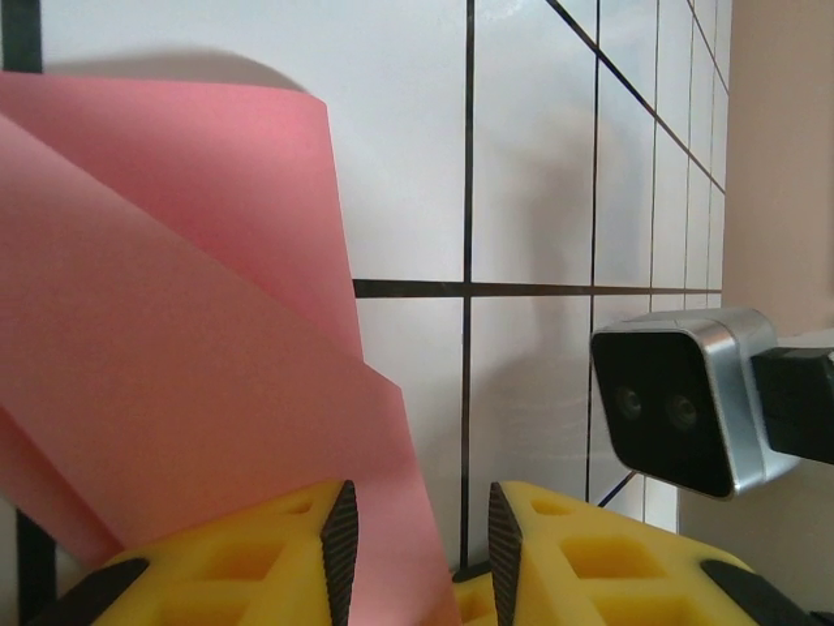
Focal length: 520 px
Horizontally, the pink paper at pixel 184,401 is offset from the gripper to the left.
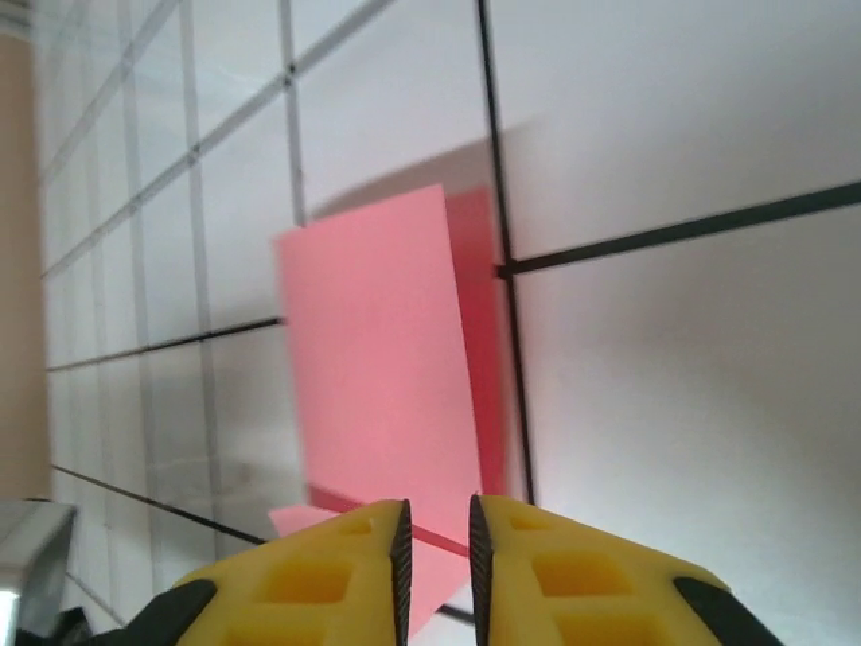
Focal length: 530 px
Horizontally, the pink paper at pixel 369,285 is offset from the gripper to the left.
